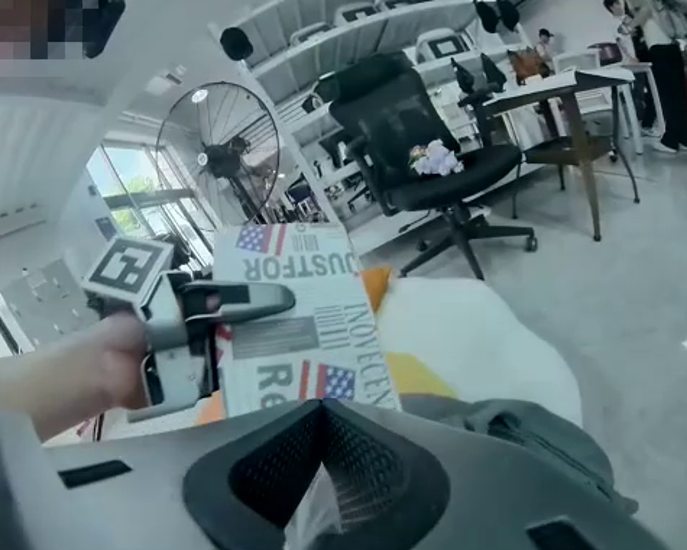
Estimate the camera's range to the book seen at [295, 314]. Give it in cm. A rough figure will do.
21 centimetres
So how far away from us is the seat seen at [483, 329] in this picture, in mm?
368 millimetres
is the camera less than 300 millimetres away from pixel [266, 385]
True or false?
true
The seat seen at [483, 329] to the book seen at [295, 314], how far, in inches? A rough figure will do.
14 inches
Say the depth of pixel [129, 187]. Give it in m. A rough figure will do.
3.56 metres
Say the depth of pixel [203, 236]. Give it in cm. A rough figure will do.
555 centimetres
